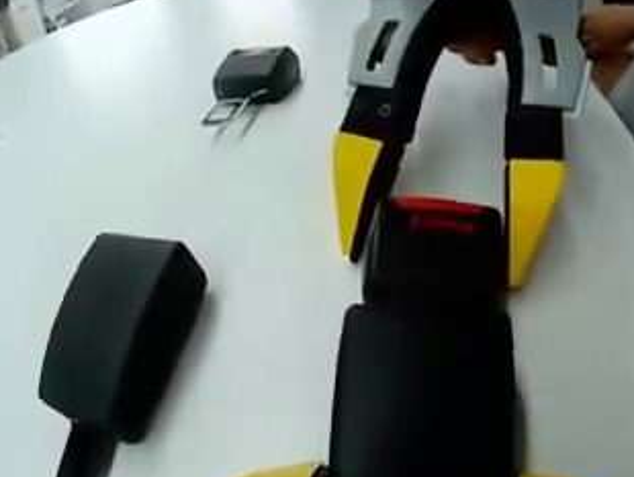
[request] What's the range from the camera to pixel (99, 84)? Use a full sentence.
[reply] The z-distance from the camera to pixel (99, 84) is 37.2 cm.
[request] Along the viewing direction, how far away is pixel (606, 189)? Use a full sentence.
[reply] The camera is separated from pixel (606, 189) by 18.2 cm.
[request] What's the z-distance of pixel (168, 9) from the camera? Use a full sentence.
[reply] Pixel (168, 9) has a depth from the camera of 53.1 cm.
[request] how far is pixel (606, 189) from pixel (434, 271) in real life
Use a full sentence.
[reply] The actual distance between pixel (434, 271) and pixel (606, 189) is close to 12.1 cm.
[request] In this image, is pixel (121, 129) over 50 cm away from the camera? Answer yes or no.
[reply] no
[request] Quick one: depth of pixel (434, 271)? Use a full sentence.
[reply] In camera coordinates, pixel (434, 271) has a depth of 13.7 cm.
